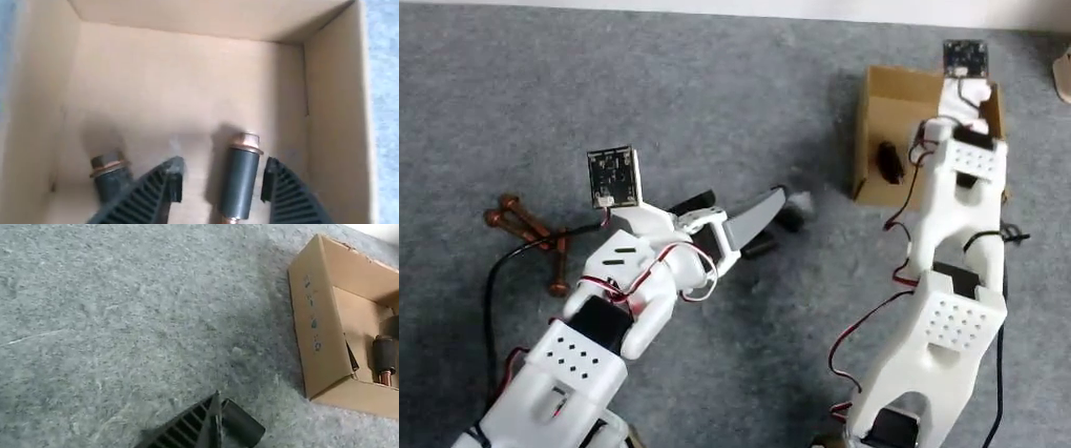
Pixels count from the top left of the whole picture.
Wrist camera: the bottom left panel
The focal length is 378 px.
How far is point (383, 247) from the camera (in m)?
0.545
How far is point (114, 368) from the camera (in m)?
0.242
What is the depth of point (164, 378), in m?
0.258
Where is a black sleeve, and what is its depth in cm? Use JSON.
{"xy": [243, 424], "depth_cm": 25.4}
